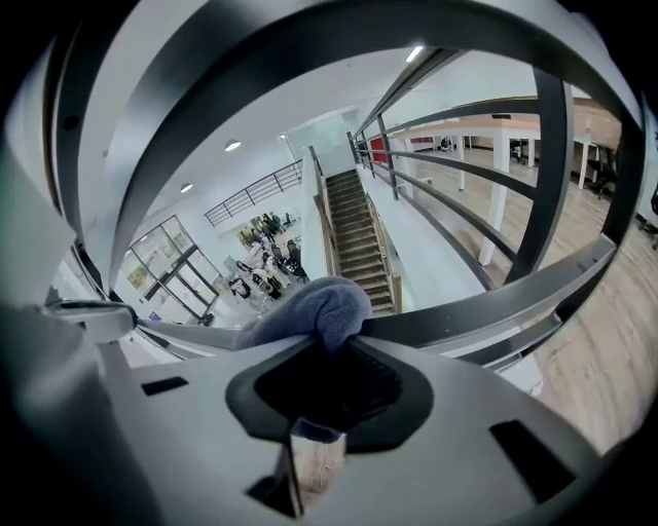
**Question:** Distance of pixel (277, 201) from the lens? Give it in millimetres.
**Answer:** 6416 millimetres

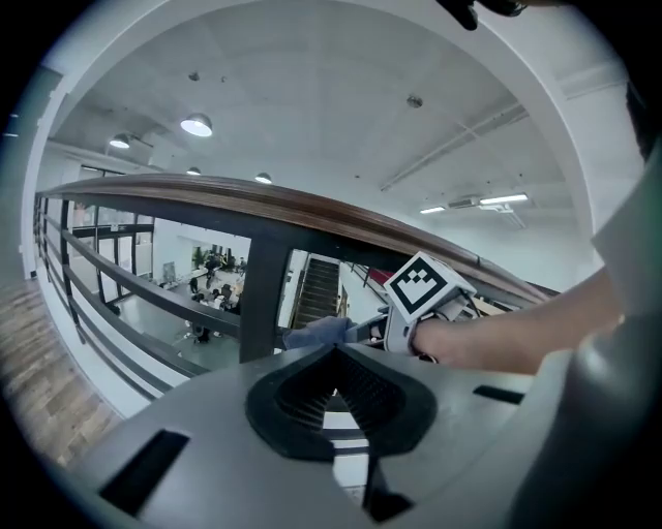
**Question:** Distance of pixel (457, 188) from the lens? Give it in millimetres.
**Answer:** 3683 millimetres

